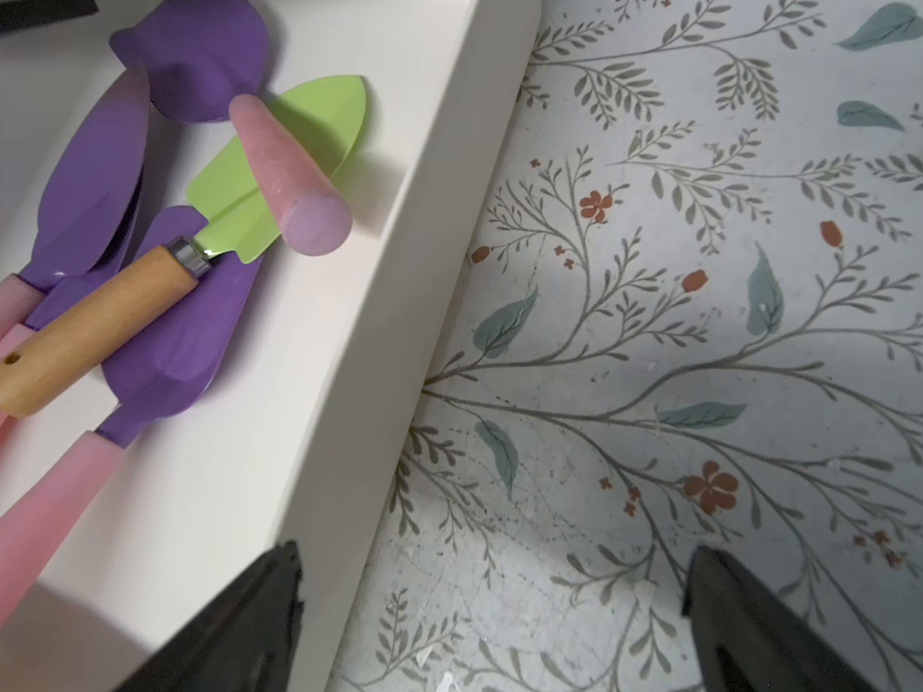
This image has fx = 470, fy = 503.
<question>Reading across the image the way English is read, which one comes later, the purple shovel seen at (162, 371) or the green blade seen at (320, 110)?</question>
<answer>the green blade</answer>
<question>If someone named the wrong side of the purple shovel seen at (162, 371) for the green blade seen at (320, 110) from the camera's view, which side would the error say: right or left?</question>
<answer>left</answer>
